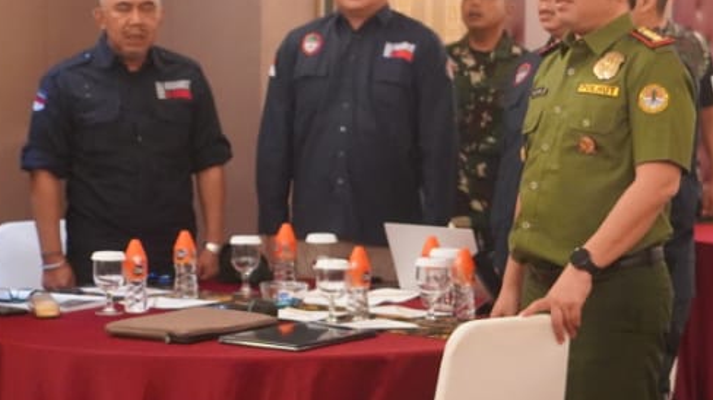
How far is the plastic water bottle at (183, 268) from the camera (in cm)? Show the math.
Opposite edges: (184, 230), (185, 298)
True size ≈ 17.1 cm
Size in the image = √((185 − 184)² + (298 − 230)²) = 68 px
Focal length ≈ 1890 px
Distance = focal length × true size / size in the image = 1890 × 17.1 / 68 = 475.3 cm
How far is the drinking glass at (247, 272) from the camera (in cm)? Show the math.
Opposite edges: (245, 234), (245, 300)
True size ≈ 16.4 cm
Size in the image = 300 − 234 = 66 px
Distance = focal length × true size / size in the image = 1890 × 16.4 / 66 = 469.6 cm
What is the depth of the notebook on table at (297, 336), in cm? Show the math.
Opposite edges: (222, 337), (374, 336)
True size ≈ 32.3 cm
Size in the image = √((374 − 222)² + (337 − 336)²) = 152 px
Distance = focal length × true size / size in the image = 1890 × 32.3 / 152 = 401.6 cm
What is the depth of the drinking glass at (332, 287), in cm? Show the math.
Opposite edges: (335, 257), (334, 317)
True size ≈ 14.6 cm
Size in the image = √((335 − 334)² + (317 − 257)²) = 60 px
Distance = focal length × true size / size in the image = 1890 × 14.6 / 60 = 459.9 cm
